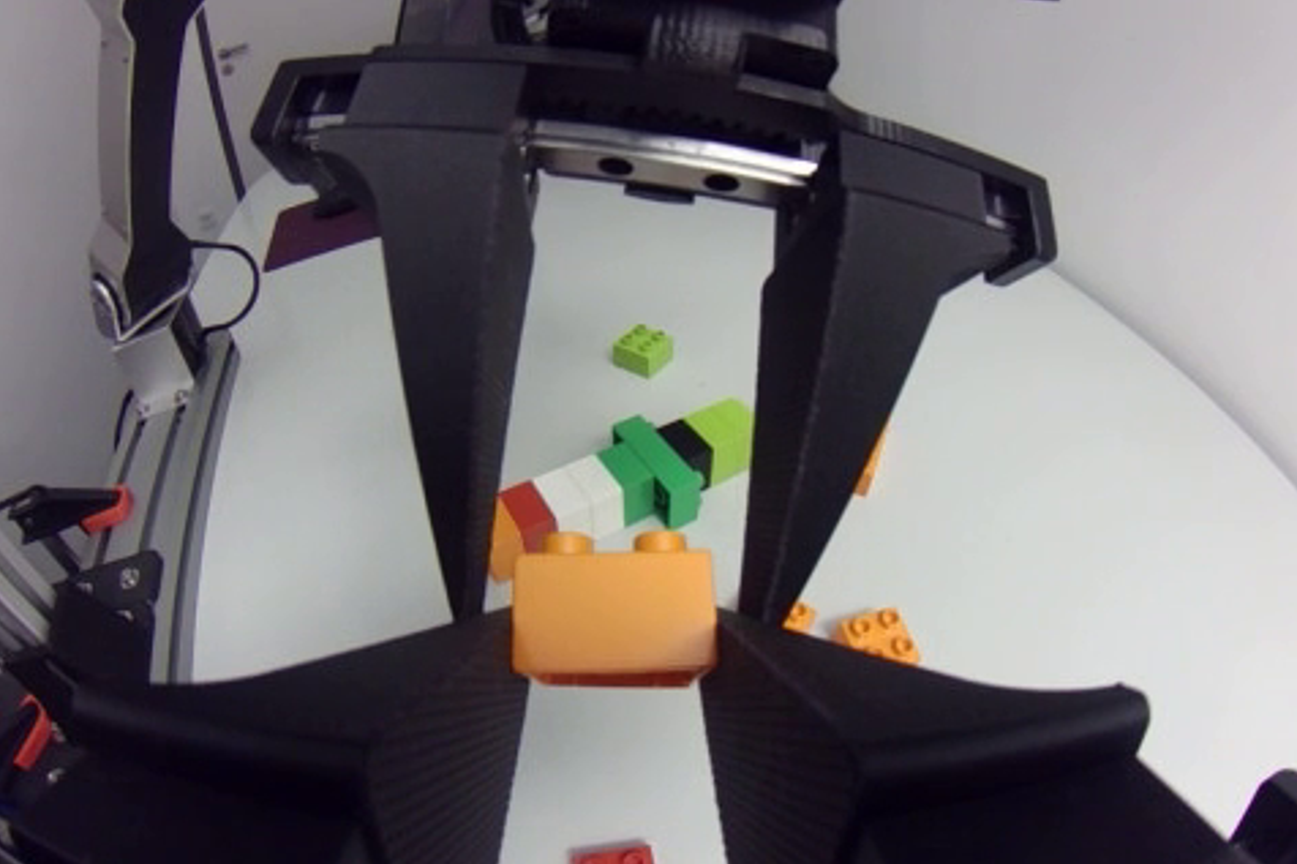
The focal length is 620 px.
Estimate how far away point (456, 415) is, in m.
0.09
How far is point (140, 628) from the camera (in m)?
0.23
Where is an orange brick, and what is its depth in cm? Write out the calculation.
Pixel: (611, 609)
Opposite edges: (513, 609), (715, 609)
Apparent span = 715 - 513 = 202 px
True span ≈ 3.3 cm
Depth = focal length × true span / apparent span = 620 × 3.3 / 202 = 10.1 cm
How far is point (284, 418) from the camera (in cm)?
42.5
